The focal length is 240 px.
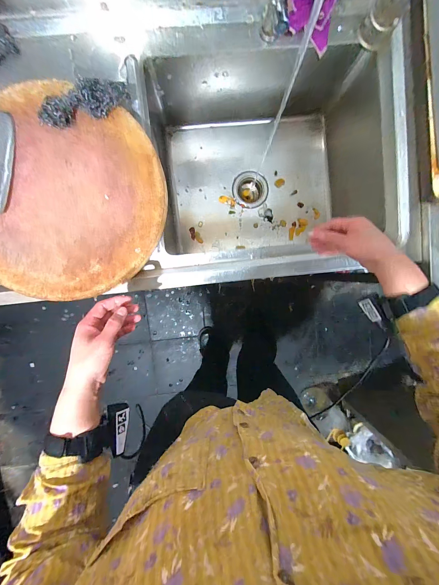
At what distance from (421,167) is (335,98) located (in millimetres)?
326

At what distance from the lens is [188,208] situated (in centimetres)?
76.1

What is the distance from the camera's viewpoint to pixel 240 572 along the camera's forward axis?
6.04 inches

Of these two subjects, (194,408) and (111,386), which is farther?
(111,386)

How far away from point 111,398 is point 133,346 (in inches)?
11.12

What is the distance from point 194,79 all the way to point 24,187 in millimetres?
456

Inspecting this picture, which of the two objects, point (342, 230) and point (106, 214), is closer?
point (342, 230)

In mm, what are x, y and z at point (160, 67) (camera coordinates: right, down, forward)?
(-130, -493, 532)

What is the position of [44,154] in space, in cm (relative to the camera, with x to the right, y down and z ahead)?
(-34.5, -27.1, 47.7)

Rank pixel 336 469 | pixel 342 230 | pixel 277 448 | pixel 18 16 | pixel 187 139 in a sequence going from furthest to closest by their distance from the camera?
1. pixel 187 139
2. pixel 18 16
3. pixel 342 230
4. pixel 277 448
5. pixel 336 469

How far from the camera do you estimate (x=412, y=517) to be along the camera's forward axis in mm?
175

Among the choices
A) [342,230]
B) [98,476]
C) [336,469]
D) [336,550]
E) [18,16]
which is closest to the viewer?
[336,550]

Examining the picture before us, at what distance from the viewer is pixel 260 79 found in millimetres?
589

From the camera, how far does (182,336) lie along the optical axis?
4.412ft

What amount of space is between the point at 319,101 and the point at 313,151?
0.123m

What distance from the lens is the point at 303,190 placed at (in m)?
0.776

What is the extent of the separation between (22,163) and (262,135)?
613 mm

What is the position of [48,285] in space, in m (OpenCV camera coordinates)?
(-0.343, -0.015, 0.488)

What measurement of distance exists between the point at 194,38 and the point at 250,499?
0.769 metres

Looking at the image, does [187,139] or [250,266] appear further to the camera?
[187,139]

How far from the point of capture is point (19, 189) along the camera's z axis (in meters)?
0.481

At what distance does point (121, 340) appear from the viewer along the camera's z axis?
1.309m

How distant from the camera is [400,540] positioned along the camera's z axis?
162mm
